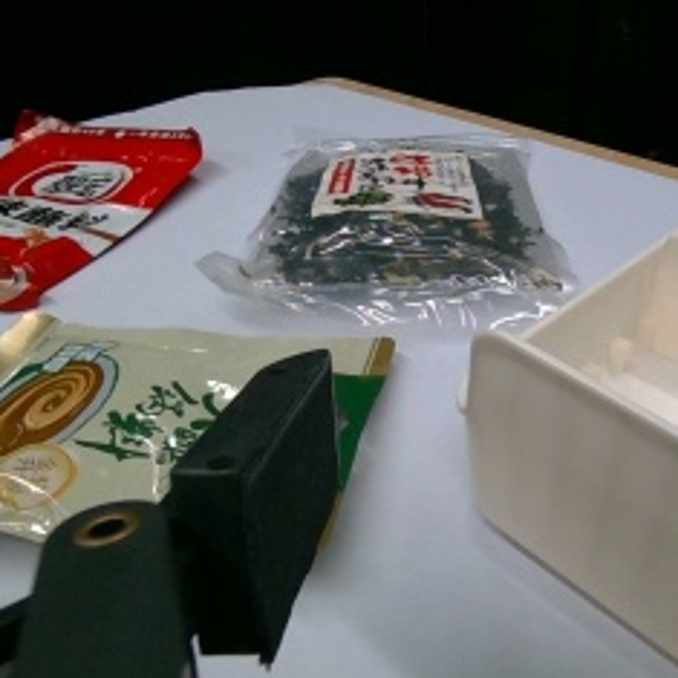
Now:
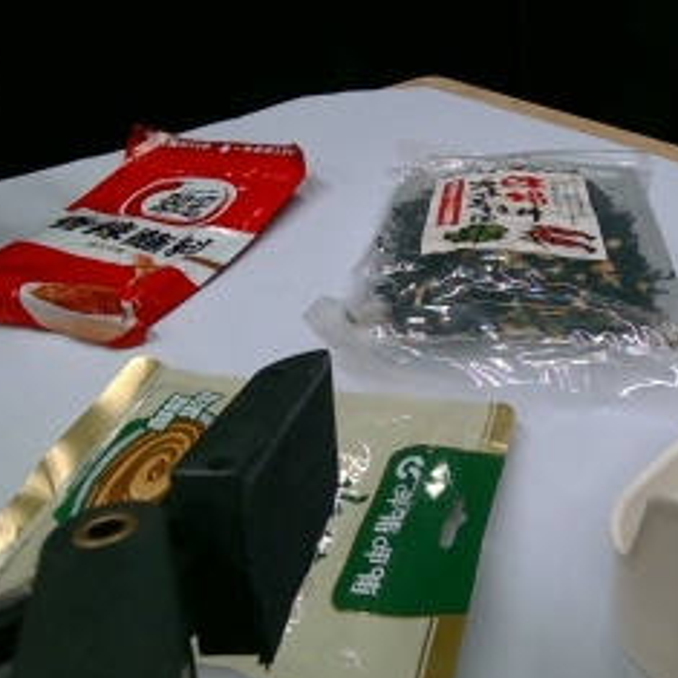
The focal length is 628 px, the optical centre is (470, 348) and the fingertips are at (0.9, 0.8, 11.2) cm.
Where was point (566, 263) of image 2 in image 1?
[445, 222]
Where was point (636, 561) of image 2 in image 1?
[474, 409]
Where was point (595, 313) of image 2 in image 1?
[470, 260]
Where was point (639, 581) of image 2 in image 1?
[480, 432]
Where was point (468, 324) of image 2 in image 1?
[354, 273]
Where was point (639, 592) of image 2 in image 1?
[482, 447]
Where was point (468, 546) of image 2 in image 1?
[347, 447]
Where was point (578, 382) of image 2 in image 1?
[453, 317]
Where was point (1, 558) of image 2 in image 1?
out of view
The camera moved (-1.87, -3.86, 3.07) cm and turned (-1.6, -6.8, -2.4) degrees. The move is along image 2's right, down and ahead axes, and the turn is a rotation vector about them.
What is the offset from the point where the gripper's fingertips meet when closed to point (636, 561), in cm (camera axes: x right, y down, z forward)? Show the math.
Same point in image 1: (474, 409)
Lens distortion: small
Corrected for the turn = (474, 409) rotated by (1.6, 6.8, 2.4) degrees = (547, 393)
Parallax in y = 393 - 561 = -168 px
Pixels from centre = 393 - 348 = 45 px
Depth = (focal length · move down - pixels from centre · move ahead) / parallax = (628 · (-3.86) - 45 · 3.07) / (-168) = (-2424.08 - 138.15) / (-168) = -2562.23 / (-168) = 15.3 cm
Right of the camera = (x - centre x) · depth / focal length = (636 - 470) · 15.3 / 628 = 4.0 cm
Down from the camera = (y - centre y) · depth / focal length = (561 - 348) · 15.3 / 628 = 5.2 cm
Offset = (right, down, depth) - fingertips = (4.0, 5.2, 15.3) - (0.9, 0.8, 11.2) = (3.1, 4.4, 4.1) cm
Would closing now pinch that exact spot? no
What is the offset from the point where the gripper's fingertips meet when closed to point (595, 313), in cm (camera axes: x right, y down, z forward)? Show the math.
Same point in image 1: (470, 260)
Lens distortion: small
Corrected for the turn = (470, 260) rotated by (1.6, 6.8, 2.4) degrees = (549, 243)
Parallax in y = 243 - 313 = -70 px
Pixels from centre = 243 - 348 = -105 px
Depth = (focal length · move down - pixels from centre · move ahead) / parallax = (628 · (-3.86) - (-105) · 3.07) / (-70) = (-2424.08 - (-322.35)) / (-70) = -2101.73 / (-70) = 30.0 cm
Right of the camera = (x - centre x) · depth / focal length = (595 - 470) · 30.0 / 628 = 6.0 cm
Down from the camera = (y - centre y) · depth / focal length = (313 - 348) · 30.0 / 628 = -1.7 cm
Offset = (right, down, depth) - fingertips = (6.0, -1.7, 30.0) - (0.9, 0.8, 11.2) = (5.1, -2.5, 18.8) cm
Would closing now pinch that exact spot? no
